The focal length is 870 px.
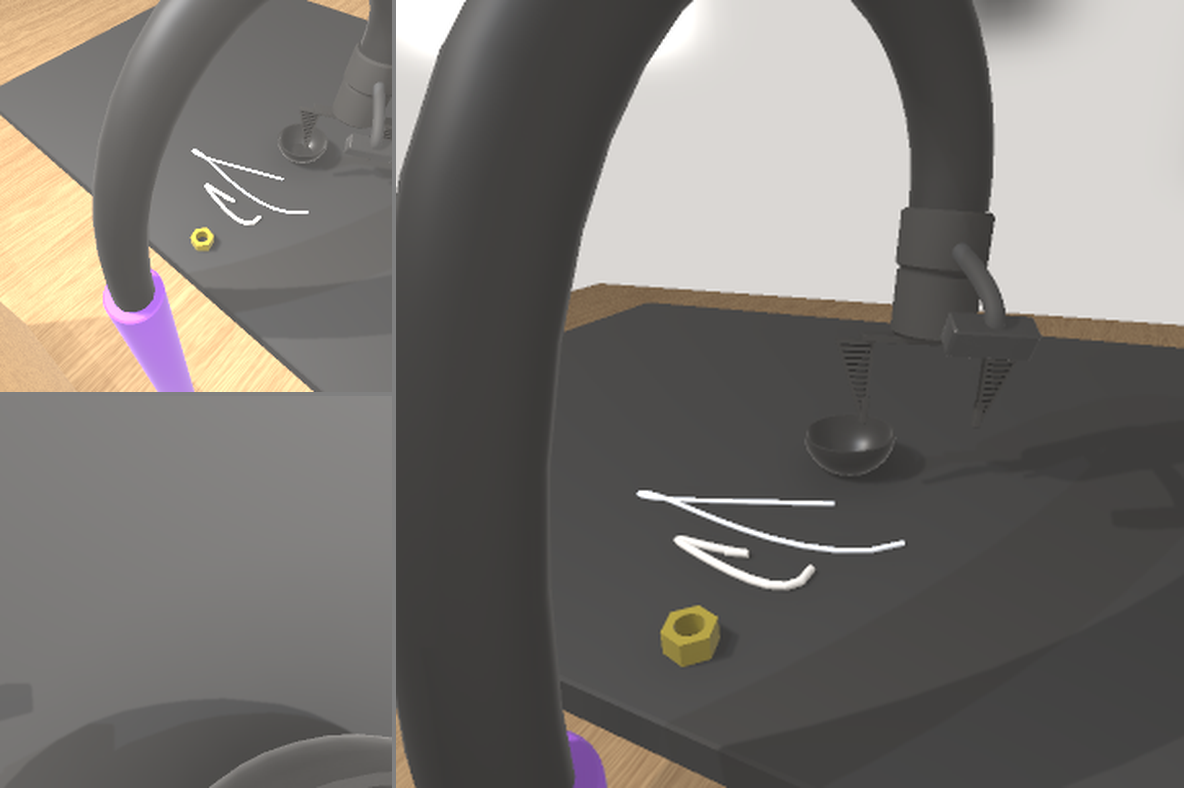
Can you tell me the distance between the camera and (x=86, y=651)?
0.181 m

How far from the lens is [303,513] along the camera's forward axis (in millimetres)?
179

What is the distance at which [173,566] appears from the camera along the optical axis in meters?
0.177

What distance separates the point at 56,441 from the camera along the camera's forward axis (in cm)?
16.0

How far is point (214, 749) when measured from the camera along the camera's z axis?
19.9 cm

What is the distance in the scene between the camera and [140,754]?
0.195 meters

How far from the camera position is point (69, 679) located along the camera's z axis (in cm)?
18.3

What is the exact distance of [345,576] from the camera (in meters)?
0.188
